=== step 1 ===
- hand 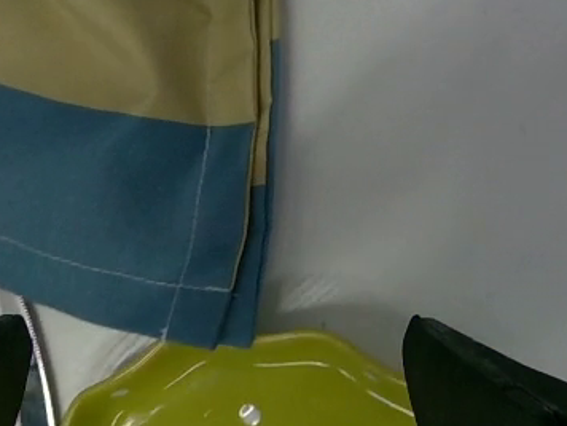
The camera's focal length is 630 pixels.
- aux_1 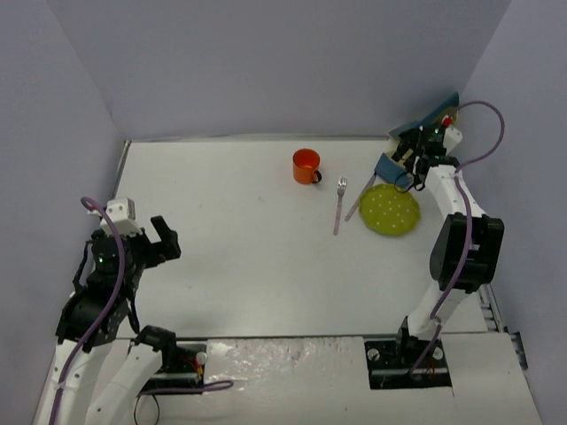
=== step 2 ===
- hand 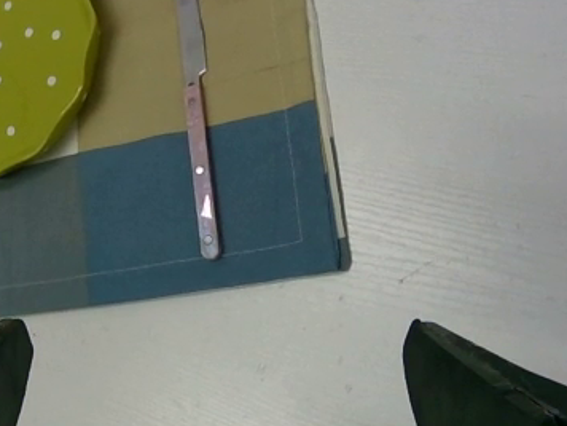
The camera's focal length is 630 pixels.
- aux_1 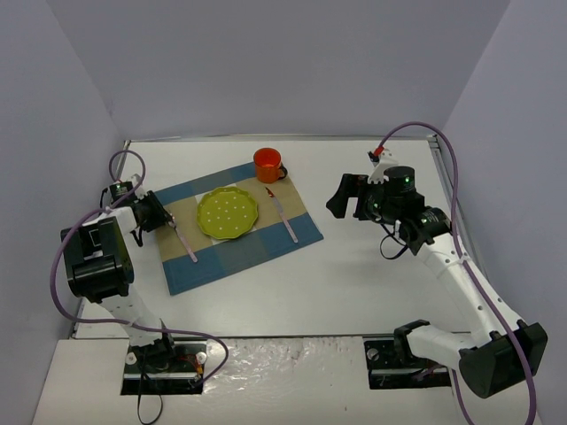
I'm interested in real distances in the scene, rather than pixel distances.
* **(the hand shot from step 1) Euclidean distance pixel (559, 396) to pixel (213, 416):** 0.155 metres
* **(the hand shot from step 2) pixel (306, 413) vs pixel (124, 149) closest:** pixel (306, 413)
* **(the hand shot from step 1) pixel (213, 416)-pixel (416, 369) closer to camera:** pixel (416, 369)
